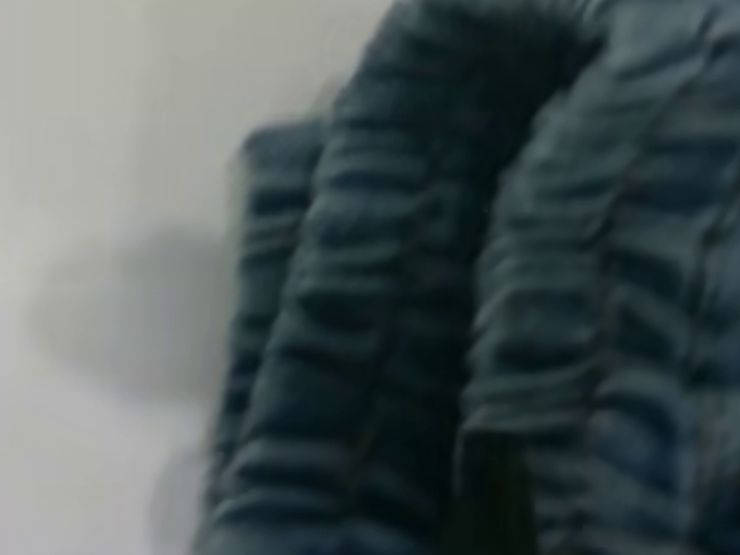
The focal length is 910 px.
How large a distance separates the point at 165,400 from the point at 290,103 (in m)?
0.06

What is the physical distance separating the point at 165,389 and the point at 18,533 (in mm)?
36

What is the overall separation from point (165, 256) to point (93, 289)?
1.5cm

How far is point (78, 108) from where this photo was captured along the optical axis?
0.589 ft

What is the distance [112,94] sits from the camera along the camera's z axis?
18.1cm

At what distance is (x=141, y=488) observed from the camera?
175 mm

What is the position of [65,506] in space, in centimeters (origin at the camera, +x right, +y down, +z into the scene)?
(-5.7, 4.3, 17.3)

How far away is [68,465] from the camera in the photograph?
17.4 centimetres

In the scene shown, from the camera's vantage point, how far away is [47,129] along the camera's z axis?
17.8cm

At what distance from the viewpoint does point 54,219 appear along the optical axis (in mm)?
177

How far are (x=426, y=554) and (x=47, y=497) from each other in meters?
0.07

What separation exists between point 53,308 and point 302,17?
0.247ft

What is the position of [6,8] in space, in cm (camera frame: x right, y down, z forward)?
(-6.9, -5.1, 17.9)

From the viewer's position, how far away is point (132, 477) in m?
0.17

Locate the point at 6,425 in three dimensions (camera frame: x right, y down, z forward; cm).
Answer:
(-6.7, 2.8, 17.3)

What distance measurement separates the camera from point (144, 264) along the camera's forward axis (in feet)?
0.59

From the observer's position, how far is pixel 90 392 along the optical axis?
176 mm

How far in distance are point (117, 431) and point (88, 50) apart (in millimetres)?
73
